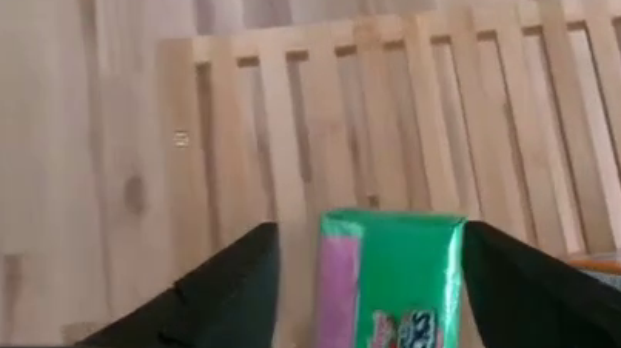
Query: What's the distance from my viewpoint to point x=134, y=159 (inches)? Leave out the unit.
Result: 17.3
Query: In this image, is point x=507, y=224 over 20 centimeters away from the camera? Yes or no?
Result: yes
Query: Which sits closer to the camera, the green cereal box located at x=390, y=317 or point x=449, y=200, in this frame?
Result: green cereal box located at x=390, y=317
